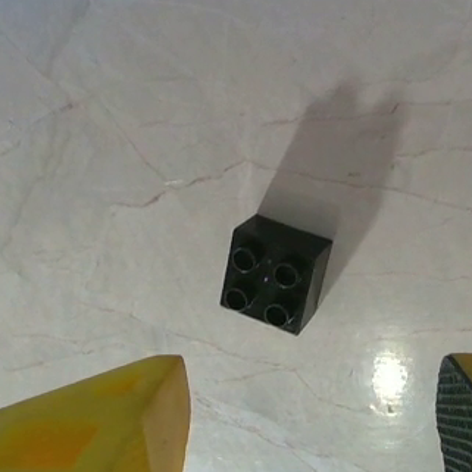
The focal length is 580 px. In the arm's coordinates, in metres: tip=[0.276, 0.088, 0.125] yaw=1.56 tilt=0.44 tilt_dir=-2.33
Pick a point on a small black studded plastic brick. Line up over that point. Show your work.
Small black studded plastic brick: pixel (277, 262)
Going straight down, the gripper lands at: (420, 215)
Gap right in the image ≈ -0.046 m
Gap up in the image ≈ -0.016 m
Image right, in the arm's axes = (cos(yaw), sin(yaw)) = (cos(1.56), sin(1.56)) = (0.011, 1.000)
Image up, in the arm's axes = (-sin(yaw), cos(yaw)) = (-1.000, 0.011)
Move = gap right × image right + gap up × image up = -0.046 × (0.011, 1.000) + (-0.016) × (-1.000, 0.011) = (0.015, -0.046) m
New position = tip + move = (0.276, 0.088) + (0.015, -0.046) = (0.291, 0.042) m
Length of the move = √(0.015² + (-0.046)²) = 0.048 m
Lined up before moving (within 0.02 m)? 0.048 ≥ 0.02, so no
